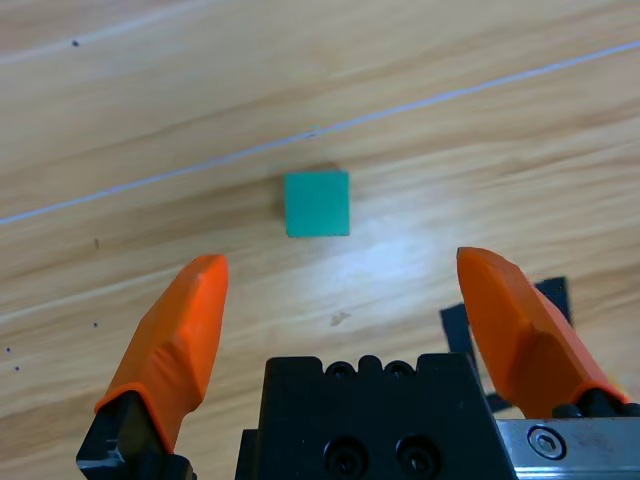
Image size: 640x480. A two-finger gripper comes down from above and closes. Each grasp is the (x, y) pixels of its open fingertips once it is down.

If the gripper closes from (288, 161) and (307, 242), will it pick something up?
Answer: Yes

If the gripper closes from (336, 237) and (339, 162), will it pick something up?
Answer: Yes

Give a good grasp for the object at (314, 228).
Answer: [[270, 201], [359, 200]]

